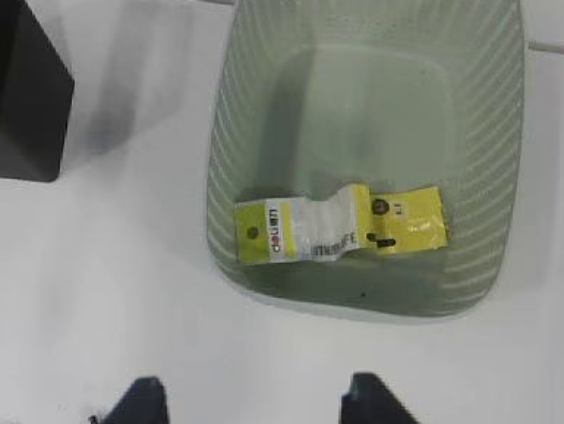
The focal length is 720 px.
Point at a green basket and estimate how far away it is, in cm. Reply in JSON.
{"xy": [374, 71], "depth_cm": 47.0}
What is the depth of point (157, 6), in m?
0.49
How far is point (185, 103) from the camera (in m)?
0.47
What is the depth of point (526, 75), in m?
0.36
